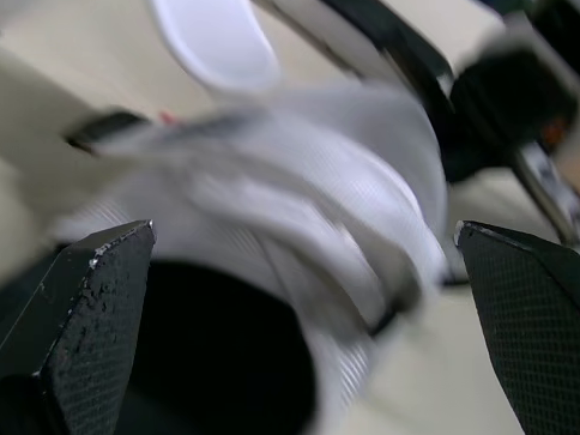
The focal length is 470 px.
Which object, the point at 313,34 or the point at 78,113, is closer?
the point at 78,113

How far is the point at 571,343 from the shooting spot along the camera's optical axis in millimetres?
68

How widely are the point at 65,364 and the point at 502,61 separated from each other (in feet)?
0.614

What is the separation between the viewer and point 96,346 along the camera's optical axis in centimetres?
6.9

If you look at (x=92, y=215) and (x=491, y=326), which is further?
(x=92, y=215)

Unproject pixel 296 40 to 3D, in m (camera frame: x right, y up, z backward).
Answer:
(0.005, 0.130, -0.341)

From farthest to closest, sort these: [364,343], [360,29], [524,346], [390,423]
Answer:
[360,29] → [390,423] → [364,343] → [524,346]

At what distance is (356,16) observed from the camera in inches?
13.66

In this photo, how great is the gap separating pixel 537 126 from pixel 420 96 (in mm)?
51

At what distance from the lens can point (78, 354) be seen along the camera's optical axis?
64 mm

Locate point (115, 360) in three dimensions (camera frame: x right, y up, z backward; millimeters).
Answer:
(-29, -24, -78)

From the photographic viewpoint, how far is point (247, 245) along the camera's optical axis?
0.389 feet

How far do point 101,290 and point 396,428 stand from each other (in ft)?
0.432

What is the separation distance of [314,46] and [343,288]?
27.2 centimetres

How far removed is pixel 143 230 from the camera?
9.5 cm

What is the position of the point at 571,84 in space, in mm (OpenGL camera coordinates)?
(104, 49, -177)

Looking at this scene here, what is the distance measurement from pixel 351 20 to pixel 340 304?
0.905 ft

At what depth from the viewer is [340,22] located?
33.3 cm

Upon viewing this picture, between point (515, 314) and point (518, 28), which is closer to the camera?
point (515, 314)

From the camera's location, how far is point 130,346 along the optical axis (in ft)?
0.281

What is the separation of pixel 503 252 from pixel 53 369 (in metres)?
0.075

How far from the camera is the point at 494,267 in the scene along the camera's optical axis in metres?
0.092

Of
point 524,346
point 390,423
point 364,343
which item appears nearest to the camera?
point 524,346
